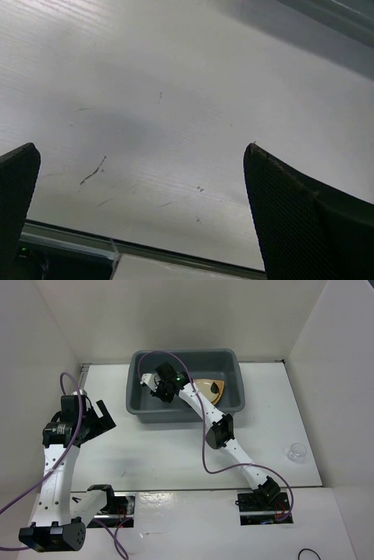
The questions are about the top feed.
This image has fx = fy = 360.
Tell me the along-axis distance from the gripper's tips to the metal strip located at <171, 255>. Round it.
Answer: 2 inches.
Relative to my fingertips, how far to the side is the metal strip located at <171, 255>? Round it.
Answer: Right: 1 inch.
